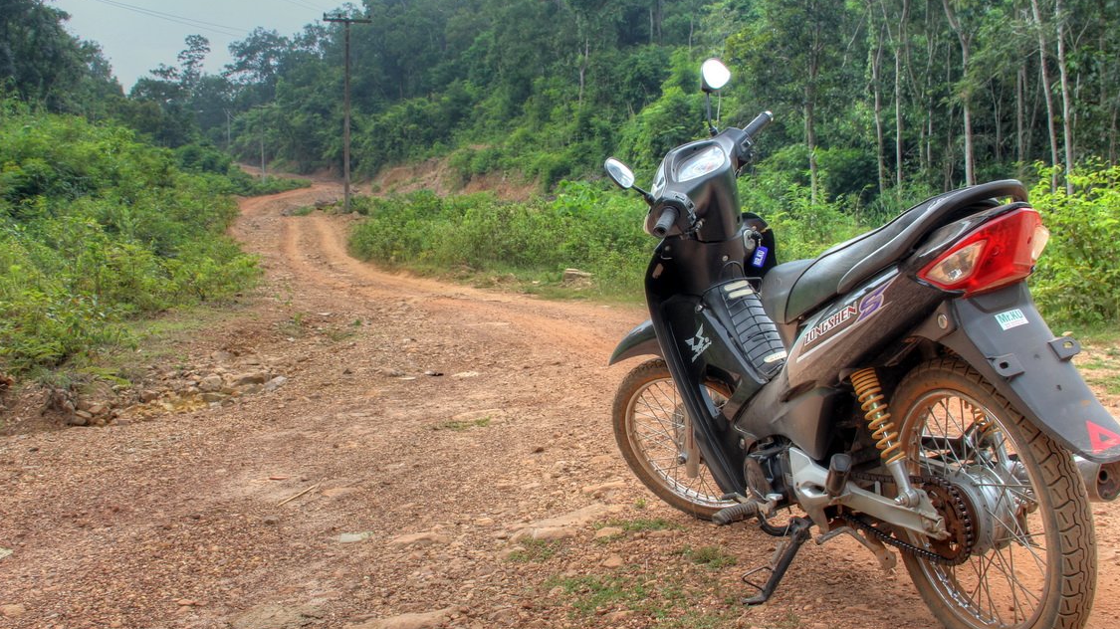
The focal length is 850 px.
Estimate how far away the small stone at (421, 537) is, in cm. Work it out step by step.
Endpoints: (393, 539), (449, 537)
True size ≈ 23.1 cm
Size in pixels = √((449 - 393)² + (539 - 537)²) = 56 px
Distance = focal length × true size / size in pixels = 850 × 23.1 / 56 = 350.6 cm
